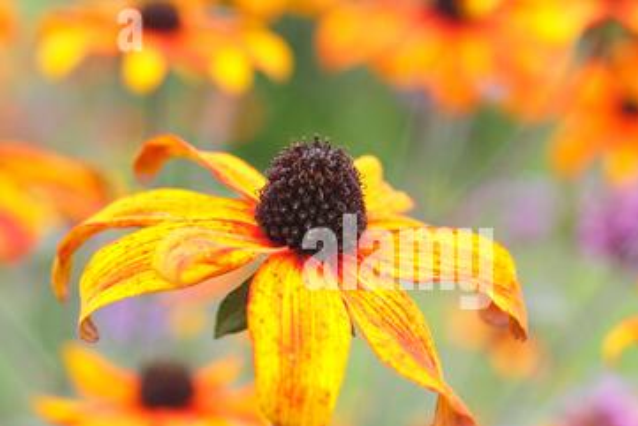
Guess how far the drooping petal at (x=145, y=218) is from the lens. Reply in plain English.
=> The distance between the lens and the drooping petal at (x=145, y=218) is 32.3 cm.
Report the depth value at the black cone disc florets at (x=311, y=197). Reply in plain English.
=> Looking through the camera, the black cone disc florets at (x=311, y=197) is about 33.2 cm away.
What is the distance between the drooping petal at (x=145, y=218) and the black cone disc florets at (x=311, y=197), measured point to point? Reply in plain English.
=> The distance from the drooping petal at (x=145, y=218) to the black cone disc florets at (x=311, y=197) is 2.7 cm.
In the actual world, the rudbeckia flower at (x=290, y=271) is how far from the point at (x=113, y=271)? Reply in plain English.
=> The straight-line distance between the rudbeckia flower at (x=290, y=271) and the point at (x=113, y=271) is 2.6 cm.
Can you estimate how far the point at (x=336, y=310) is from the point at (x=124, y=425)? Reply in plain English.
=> The distance of the point at (x=124, y=425) from the point at (x=336, y=310) is about 9.4 cm.
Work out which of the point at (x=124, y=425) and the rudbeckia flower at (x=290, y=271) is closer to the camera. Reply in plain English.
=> Of the rudbeckia flower at (x=290, y=271) and the point at (x=124, y=425), the one nearer the lens is the rudbeckia flower at (x=290, y=271).
